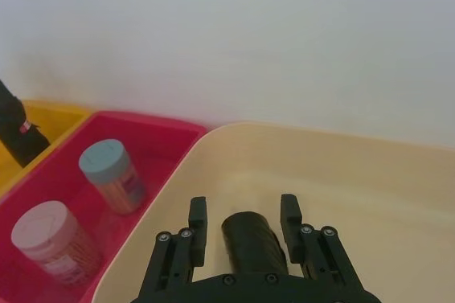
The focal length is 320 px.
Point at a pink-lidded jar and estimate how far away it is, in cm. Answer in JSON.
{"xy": [49, 235], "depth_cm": 27.3}
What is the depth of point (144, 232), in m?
0.277
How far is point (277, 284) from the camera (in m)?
0.108
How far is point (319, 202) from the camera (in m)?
0.352
